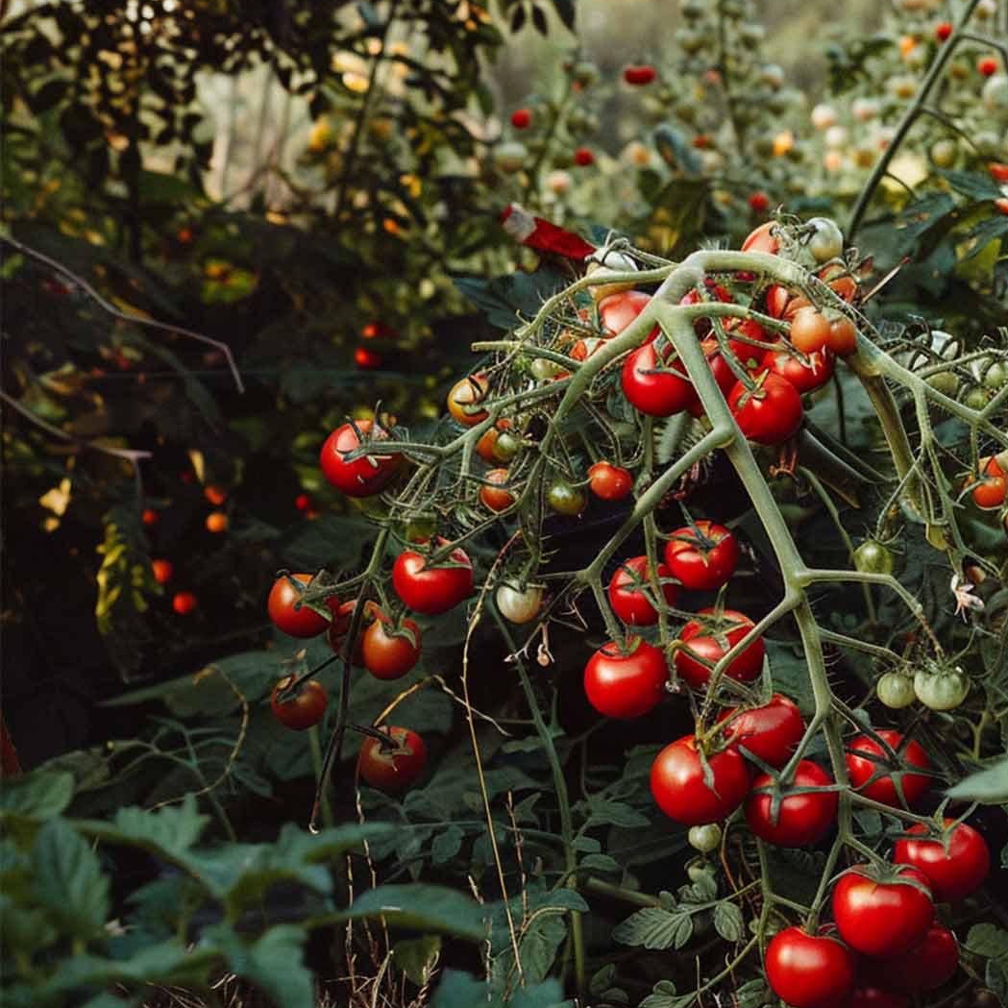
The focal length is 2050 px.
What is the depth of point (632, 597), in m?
1.015
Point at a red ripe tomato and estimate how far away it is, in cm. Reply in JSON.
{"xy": [881, 911], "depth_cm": 90.8}
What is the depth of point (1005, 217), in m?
1.332
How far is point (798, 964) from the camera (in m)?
0.931
